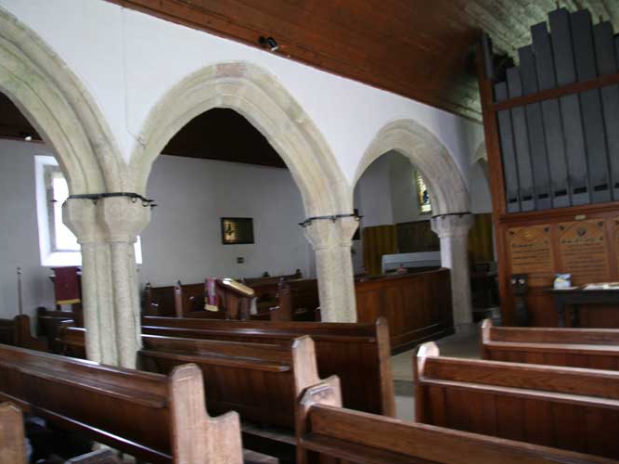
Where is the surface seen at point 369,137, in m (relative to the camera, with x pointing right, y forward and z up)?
(0.71, 5.98, 1.11)

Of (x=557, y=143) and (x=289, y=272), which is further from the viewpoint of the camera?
(x=289, y=272)

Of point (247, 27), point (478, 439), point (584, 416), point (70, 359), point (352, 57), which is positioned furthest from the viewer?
point (352, 57)

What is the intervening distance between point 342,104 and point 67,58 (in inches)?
118

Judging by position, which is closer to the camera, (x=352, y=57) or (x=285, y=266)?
(x=352, y=57)

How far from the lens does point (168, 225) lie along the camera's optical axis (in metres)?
8.44

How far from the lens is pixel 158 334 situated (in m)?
4.10

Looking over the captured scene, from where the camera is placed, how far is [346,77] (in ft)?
18.6

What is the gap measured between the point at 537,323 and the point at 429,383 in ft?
13.9

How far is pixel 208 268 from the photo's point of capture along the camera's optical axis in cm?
895

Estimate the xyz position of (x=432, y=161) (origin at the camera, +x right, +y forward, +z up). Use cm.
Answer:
(171, 715, 98)

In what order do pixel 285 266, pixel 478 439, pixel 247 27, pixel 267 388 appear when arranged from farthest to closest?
pixel 285 266, pixel 247 27, pixel 267 388, pixel 478 439

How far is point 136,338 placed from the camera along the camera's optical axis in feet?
12.0

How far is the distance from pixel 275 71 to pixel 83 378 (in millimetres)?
3563

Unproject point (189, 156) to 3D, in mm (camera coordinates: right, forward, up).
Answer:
(-2091, 8810, 1320)

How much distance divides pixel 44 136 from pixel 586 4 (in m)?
6.47

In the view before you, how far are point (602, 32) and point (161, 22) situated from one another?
453cm

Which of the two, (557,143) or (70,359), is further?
(557,143)

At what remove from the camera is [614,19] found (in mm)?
7004

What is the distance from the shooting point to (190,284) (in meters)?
8.54

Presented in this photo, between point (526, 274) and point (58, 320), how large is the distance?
18.3ft

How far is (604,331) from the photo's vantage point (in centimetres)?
260

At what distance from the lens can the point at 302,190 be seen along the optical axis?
5.54 meters
